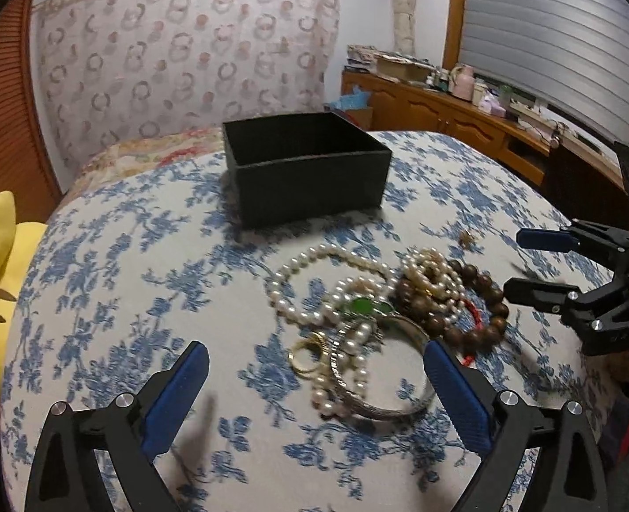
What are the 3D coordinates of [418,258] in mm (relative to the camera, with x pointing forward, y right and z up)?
(171, 68, -1)

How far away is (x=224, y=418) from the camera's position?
112 millimetres

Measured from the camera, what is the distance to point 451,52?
137.5 cm

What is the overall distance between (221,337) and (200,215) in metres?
0.126

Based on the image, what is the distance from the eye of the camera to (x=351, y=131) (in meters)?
0.259

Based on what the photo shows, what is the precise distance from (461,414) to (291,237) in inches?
6.68

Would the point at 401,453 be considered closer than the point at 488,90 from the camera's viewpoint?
Yes

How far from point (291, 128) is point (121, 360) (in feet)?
0.905

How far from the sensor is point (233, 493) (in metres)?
0.084

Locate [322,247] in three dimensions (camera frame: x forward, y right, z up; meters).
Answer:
(0.195, 0.005, 0.006)

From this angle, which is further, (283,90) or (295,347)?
(283,90)

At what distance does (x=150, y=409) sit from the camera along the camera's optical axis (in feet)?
0.201

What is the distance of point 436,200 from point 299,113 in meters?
0.178

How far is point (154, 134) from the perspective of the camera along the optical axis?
1.632 metres

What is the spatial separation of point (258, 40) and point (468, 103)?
4.955 feet

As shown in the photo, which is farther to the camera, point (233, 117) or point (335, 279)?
point (233, 117)

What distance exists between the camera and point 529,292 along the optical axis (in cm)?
13.0

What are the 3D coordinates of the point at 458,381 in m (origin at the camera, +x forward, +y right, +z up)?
(0.076, 0.049, -0.042)

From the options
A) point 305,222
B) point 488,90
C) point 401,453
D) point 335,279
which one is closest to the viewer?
point 401,453

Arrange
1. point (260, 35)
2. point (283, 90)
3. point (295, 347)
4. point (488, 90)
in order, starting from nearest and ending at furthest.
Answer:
point (295, 347) → point (488, 90) → point (260, 35) → point (283, 90)

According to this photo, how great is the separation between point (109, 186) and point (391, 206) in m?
0.347

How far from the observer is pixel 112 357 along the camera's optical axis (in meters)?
0.126

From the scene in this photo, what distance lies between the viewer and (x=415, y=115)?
4.816 ft
